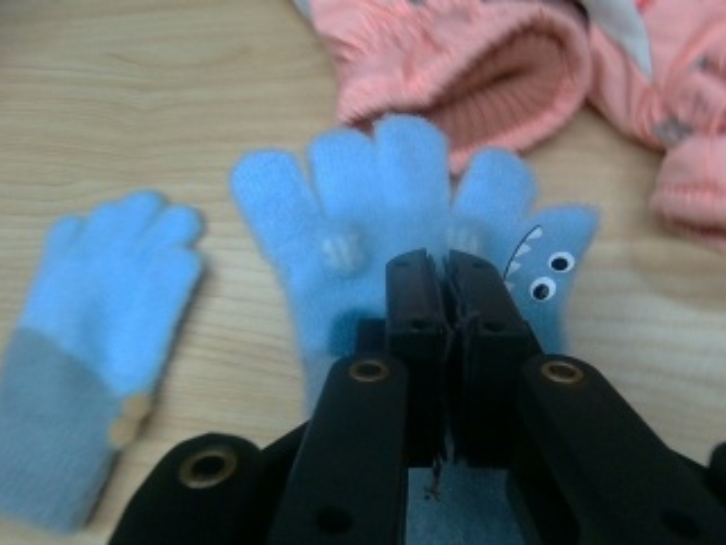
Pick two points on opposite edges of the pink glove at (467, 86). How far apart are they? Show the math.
True span ≈ 9.2 cm
Endpoints: (341, 86), (586, 86)
Apparent span = 586 − 341 = 245 px
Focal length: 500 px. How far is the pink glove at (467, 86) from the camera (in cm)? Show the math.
Distance from the camera = focal length × true span ÷ apparent span = 500 × 9.2 ÷ 245 = 18.8 cm
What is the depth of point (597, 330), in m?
0.17
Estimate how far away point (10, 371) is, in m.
0.18
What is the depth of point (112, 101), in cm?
27.4
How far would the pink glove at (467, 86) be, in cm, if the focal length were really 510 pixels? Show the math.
Distance from the camera = focal length × true span ÷ apparent span = 510 × 9.2 ÷ 245 = 19.2 cm
